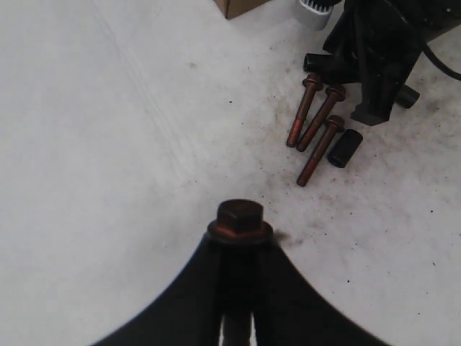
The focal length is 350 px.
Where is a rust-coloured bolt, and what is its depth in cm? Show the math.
Pixel: (335, 122)
Opposite edges: (305, 185), (339, 117)
Apparent size = sqrt((339 - 305)^2 + (185 - 117)^2) = 76 px
Actual size: about 7.3 cm
Distance = focal length * actual size / apparent size = 350 * 7.3 / 76 = 33.6 cm
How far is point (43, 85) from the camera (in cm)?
34.5
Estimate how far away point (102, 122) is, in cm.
33.8
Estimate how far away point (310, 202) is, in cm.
32.8
